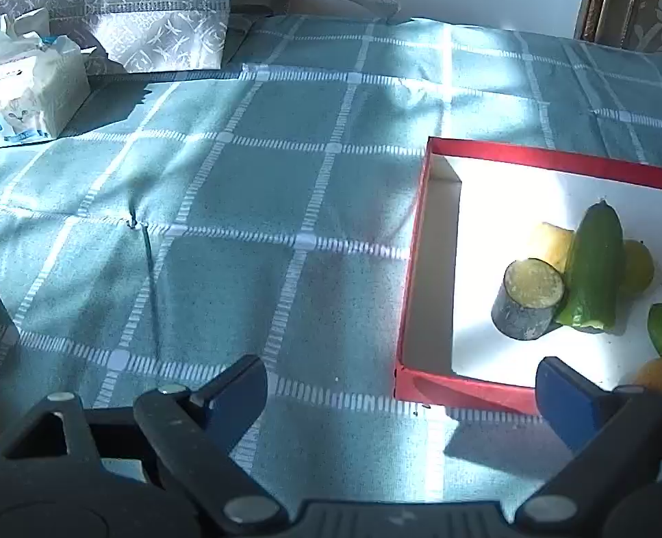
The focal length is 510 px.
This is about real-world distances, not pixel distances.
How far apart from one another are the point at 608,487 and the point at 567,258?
0.755 feet

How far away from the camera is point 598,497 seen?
0.194ft

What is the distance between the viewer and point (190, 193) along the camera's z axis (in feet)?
1.177

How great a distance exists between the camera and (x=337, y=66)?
0.478 m

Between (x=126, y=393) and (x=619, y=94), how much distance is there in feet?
1.708

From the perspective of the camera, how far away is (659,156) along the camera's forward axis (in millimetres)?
380

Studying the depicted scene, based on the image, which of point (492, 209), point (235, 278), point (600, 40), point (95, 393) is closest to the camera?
point (95, 393)

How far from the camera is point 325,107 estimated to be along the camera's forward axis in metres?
0.432

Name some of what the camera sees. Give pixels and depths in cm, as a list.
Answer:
- green tomato (639, 267): 25.9 cm
- long cucumber (593, 267): 24.9 cm
- dark cut stub (529, 299): 24.6 cm
- checked tabletop (254, 188): 36.0 cm
- red tray (466, 391): 22.6 cm

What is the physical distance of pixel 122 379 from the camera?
0.860ft

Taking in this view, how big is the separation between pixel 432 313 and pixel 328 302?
0.195 ft

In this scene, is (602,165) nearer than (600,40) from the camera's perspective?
Yes

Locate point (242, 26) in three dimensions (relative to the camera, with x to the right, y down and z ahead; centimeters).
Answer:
(-10.7, -27.1, 52.7)

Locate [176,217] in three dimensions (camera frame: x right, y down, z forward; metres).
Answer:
(-0.108, -0.035, 0.344)

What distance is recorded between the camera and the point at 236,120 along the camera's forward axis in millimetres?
420

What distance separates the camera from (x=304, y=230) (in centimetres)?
32.9

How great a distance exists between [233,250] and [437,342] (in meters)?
0.138

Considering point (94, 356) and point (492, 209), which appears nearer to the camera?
point (94, 356)
